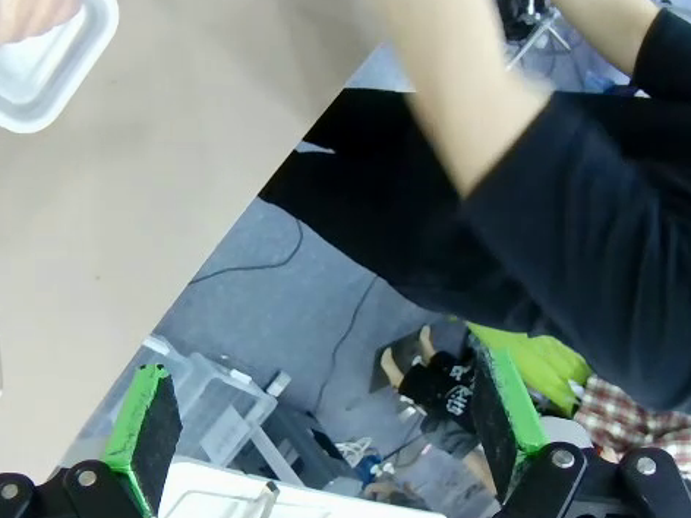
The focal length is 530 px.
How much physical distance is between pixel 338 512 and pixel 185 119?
89.1 cm

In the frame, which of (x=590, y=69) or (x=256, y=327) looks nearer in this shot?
(x=256, y=327)

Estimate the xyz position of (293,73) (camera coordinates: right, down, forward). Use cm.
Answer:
(-5.4, -19.7, 54.5)

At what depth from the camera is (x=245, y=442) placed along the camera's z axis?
6.615 feet

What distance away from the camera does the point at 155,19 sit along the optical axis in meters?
0.43

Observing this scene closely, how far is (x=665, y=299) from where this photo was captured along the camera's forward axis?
13.87 inches

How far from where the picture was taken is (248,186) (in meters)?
0.57

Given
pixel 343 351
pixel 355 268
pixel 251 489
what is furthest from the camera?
pixel 343 351

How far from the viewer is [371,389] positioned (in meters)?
2.63

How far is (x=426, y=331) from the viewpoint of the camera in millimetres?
2658

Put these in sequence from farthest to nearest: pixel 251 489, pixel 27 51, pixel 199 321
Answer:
pixel 199 321 > pixel 251 489 > pixel 27 51

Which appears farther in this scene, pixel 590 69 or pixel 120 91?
pixel 590 69

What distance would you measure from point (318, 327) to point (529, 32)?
1.49 meters

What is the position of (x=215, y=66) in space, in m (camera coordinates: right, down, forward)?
(-0.125, -0.188, 0.488)

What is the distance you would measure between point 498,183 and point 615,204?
91 millimetres

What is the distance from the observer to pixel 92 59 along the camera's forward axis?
0.36 m

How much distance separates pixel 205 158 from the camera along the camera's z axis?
525mm

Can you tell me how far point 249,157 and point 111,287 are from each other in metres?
0.20

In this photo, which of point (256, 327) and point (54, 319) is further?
point (256, 327)

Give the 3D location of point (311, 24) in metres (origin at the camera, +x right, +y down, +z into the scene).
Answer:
(-0.035, -0.250, 0.530)

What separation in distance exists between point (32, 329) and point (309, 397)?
194.9 centimetres

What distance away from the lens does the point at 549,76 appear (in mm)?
2310

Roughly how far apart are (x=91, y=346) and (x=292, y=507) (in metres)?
0.57
